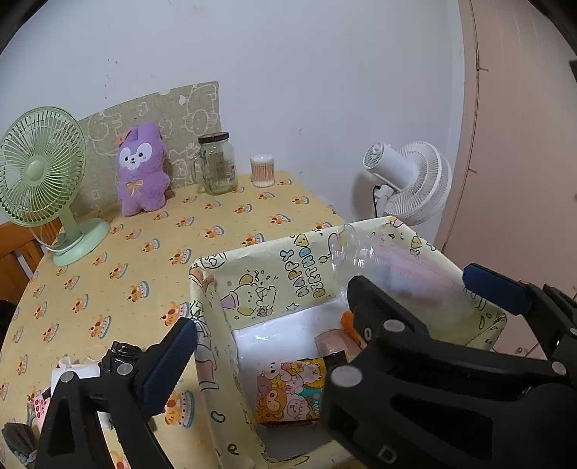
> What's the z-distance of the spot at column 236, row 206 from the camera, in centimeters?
47.4
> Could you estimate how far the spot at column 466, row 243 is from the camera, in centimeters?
94.6
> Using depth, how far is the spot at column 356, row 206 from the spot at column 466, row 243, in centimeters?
66.4
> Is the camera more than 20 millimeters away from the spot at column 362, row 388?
yes
